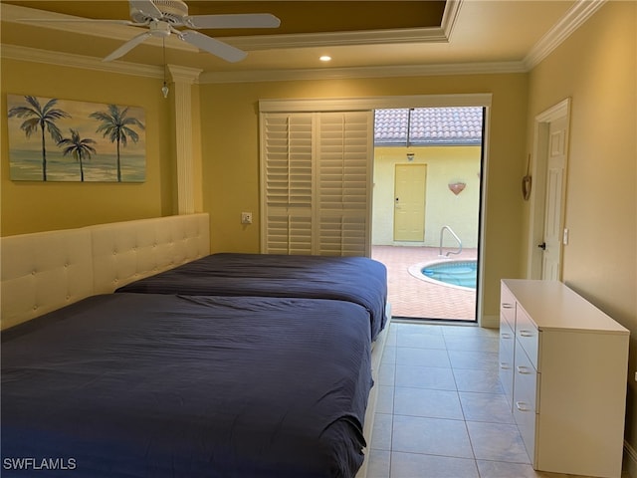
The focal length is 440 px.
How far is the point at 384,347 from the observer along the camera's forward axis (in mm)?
3994

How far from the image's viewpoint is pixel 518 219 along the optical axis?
4.40 m

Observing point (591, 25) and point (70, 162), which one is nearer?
point (591, 25)

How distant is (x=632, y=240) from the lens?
2.28 metres

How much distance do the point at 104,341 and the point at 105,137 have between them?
2.59 m

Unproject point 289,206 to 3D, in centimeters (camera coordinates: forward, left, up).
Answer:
(475, 31, 35)

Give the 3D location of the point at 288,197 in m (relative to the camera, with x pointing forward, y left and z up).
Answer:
(4.73, 0.32, 0.44)

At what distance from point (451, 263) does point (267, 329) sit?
732 centimetres

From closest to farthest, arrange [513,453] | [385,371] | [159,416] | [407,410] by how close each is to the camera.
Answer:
[159,416], [513,453], [407,410], [385,371]

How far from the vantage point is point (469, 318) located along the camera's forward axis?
524 centimetres

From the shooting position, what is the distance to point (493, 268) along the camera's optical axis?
4500 millimetres

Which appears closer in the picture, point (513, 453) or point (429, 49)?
point (513, 453)

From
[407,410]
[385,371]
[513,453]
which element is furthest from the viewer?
[385,371]

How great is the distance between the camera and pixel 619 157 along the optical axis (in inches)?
95.8

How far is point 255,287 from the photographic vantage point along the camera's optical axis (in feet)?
10.6

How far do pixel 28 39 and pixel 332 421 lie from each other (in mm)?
3775

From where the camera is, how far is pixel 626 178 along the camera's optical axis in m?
2.35

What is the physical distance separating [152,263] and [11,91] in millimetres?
1805

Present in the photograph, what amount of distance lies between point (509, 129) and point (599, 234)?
6.47 ft

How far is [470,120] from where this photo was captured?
32.6ft

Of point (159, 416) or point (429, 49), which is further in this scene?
point (429, 49)

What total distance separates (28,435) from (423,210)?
10438 mm

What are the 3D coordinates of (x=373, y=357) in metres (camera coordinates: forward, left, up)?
(3.49, -0.43, -0.93)
